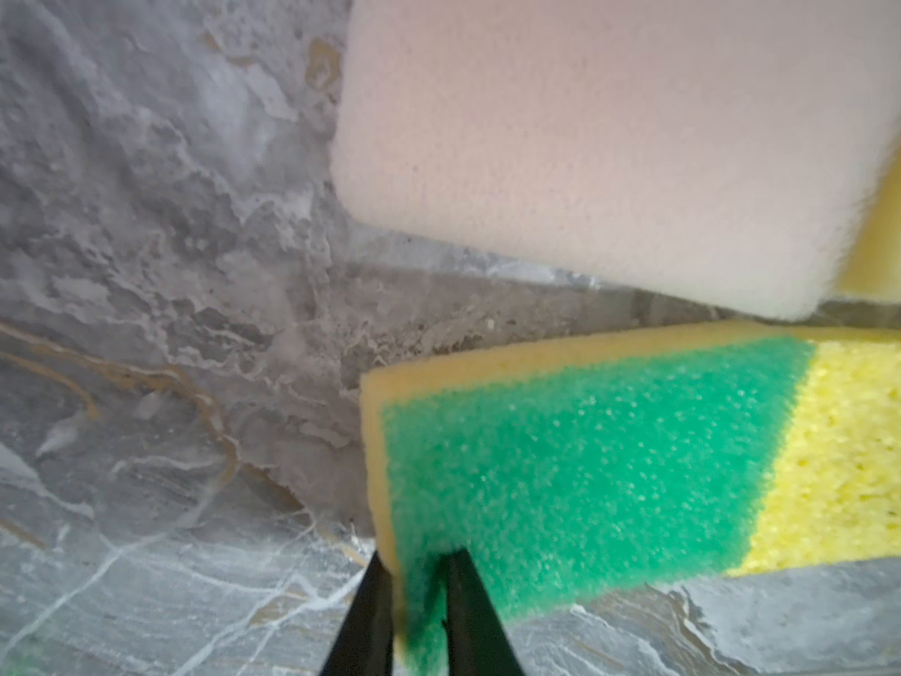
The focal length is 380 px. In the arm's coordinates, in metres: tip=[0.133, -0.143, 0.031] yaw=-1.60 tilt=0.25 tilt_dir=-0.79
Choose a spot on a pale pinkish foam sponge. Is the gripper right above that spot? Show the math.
Pale pinkish foam sponge: at (621, 147)
Where the gripper would land: (421, 560)
Gap right in the picture ~ 0.039 m
Gap up in the picture ~ 0.089 m
Picture right, in the arm's axes = (cos(yaw), sin(yaw)) = (cos(-1.60), sin(-1.60)) = (-0.029, -1.000)
Picture up, in the arm's axes = (-sin(yaw), cos(yaw)) = (1.000, -0.029)
Move = gap right * picture right + gap up * picture up = 0.039 * (-0.029, -1.000) + 0.089 * (1.000, -0.029) = (0.088, -0.042) m
New position = tip + move = (0.133, -0.143) + (0.088, -0.042) = (0.221, -0.185) m
Distance to move = sqrt(0.088**2 + (-0.042)**2) = 0.098 m
Lined up (within 0.02 m)? 0.098 >= 0.02, so no
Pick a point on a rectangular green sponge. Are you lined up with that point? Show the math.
Rectangular green sponge: at (581, 480)
Where the gripper would land: (421, 560)
Gap right in the picture ~ 0.042 m
Gap up in the picture ~ 0.016 m
Picture right, in the arm's axes = (cos(yaw), sin(yaw)) = (cos(-1.60), sin(-1.60)) = (-0.029, -1.000)
Picture up, in the arm's axes = (-sin(yaw), cos(yaw)) = (1.000, -0.029)
Move = gap right * picture right + gap up * picture up = 0.042 * (-0.029, -1.000) + 0.016 * (1.000, -0.029) = (0.015, -0.042) m
New position = tip + move = (0.133, -0.143) + (0.015, -0.042) = (0.148, -0.185) m
Distance to move = sqrt(0.015**2 + (-0.042)**2) = 0.045 m
Lined up (within 0.02 m)? 0.045 >= 0.02, so no
